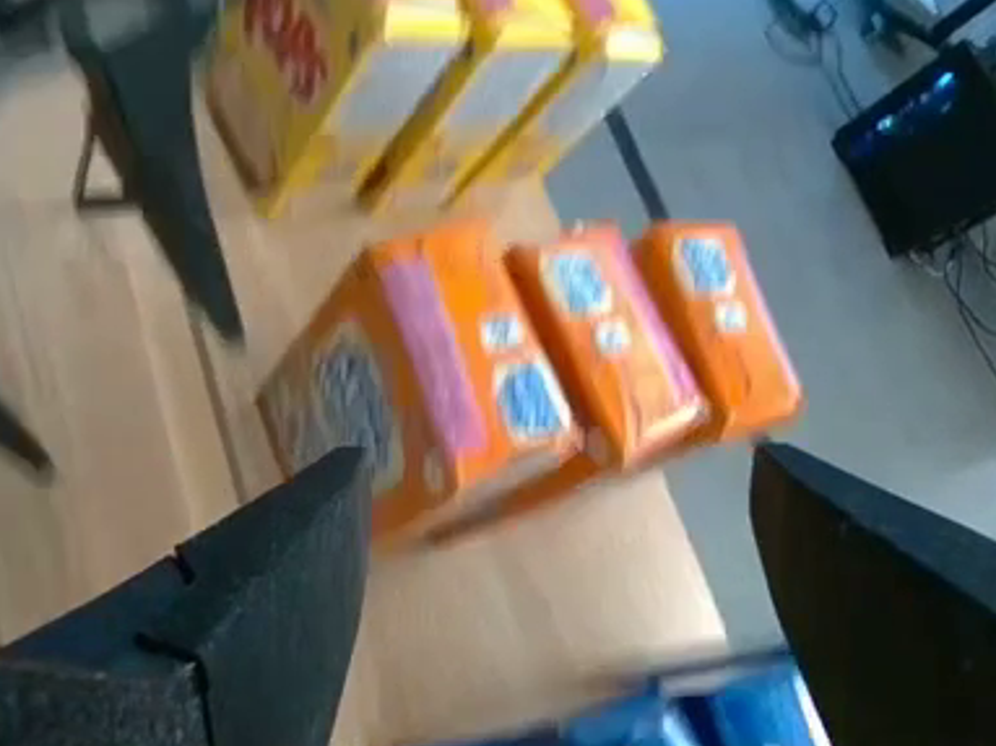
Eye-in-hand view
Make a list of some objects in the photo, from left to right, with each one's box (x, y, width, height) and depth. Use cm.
1. orange box: [257, 221, 323, 325], 21.8 cm
2. orange box: [505, 224, 202, 288], 24.7 cm
3. orange box: [632, 221, 172, 223], 28.4 cm

